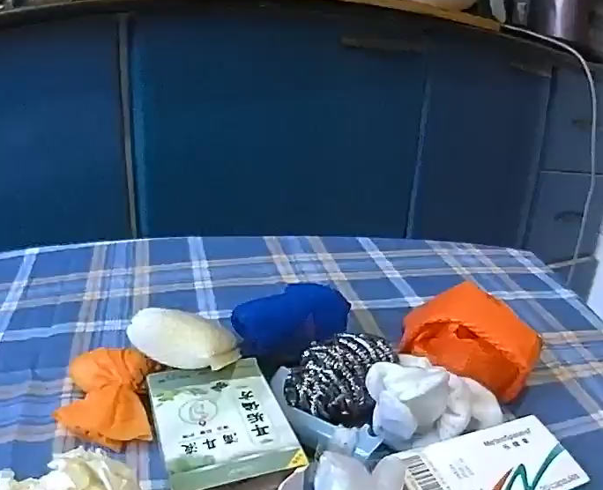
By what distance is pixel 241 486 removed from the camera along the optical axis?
195 millimetres

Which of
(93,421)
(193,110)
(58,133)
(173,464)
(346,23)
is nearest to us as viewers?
(173,464)

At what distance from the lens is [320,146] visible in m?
0.783

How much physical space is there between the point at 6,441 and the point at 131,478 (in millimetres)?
107

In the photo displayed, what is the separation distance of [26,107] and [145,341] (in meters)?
0.436

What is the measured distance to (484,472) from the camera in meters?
0.214

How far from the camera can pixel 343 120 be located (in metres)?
0.790

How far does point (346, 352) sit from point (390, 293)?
6.30 inches

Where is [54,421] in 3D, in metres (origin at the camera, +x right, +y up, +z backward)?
(-0.131, -0.089, -0.254)

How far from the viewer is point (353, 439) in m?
0.228

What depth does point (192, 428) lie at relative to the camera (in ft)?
0.723

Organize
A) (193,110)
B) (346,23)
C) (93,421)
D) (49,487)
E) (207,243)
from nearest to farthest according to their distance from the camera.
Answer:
(49,487), (93,421), (207,243), (193,110), (346,23)

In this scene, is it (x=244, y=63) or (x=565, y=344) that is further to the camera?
(x=244, y=63)

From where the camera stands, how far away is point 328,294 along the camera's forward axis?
0.330 m

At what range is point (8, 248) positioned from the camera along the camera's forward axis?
583 millimetres

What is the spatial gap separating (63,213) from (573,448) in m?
0.580

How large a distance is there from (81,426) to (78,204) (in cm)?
43.4

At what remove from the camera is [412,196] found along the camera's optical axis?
92.1 cm

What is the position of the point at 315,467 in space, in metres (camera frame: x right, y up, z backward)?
(0.006, -0.088, -0.203)

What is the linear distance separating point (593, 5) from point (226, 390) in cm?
127.7

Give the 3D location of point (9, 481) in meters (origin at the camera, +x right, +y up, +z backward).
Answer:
(-0.107, -0.082, -0.163)

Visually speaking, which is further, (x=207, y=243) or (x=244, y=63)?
(x=244, y=63)
